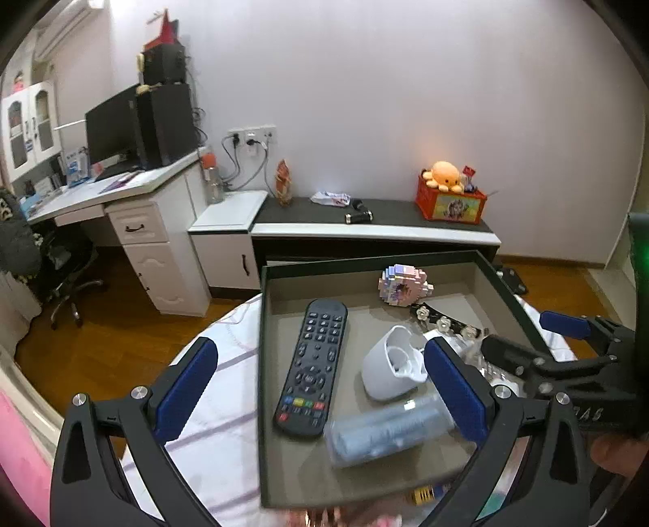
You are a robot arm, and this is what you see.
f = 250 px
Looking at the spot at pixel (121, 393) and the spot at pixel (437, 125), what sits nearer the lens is the spot at pixel (121, 393).
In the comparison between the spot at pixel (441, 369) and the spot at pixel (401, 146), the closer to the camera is the spot at pixel (441, 369).
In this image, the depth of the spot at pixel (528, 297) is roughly 119.5 centimeters.
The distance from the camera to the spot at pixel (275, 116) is 104.3 centimeters.
